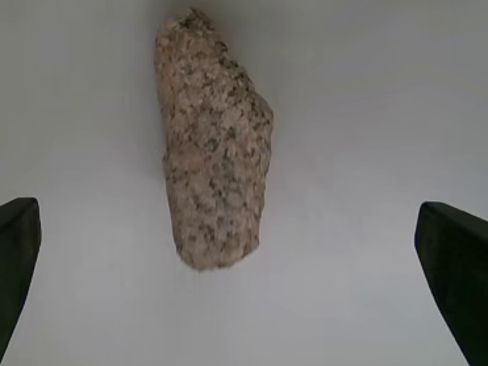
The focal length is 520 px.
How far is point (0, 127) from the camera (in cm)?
16.8
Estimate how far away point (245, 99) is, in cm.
12.8
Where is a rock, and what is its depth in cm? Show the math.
Position in the image: (219, 120)
Edge pixels: (208, 17), (228, 266)
Apparent span = √((228 − 208)² + (266 − 17)²) = 250 px
Physical span ≈ 6.8 cm
Depth = focal length × physical span / apparent span = 520 × 6.8 / 250 = 14.1 cm
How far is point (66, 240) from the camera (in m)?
0.179
